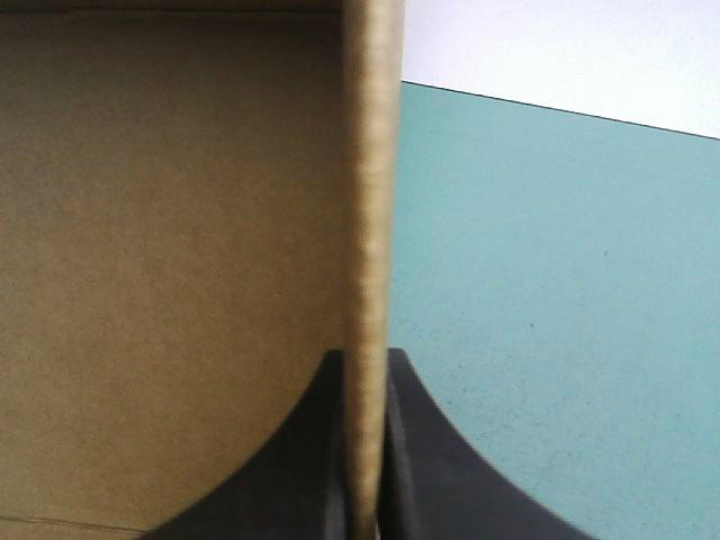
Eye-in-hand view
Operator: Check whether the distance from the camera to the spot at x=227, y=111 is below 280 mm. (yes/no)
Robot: Yes.
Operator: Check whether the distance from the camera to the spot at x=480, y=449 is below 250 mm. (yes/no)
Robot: No.
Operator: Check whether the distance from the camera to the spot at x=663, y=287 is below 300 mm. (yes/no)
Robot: No.
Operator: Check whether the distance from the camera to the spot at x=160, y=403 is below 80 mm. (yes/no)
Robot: No.
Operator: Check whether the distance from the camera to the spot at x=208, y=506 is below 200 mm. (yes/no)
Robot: Yes.
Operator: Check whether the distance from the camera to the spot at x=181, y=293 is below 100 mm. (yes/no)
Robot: No.
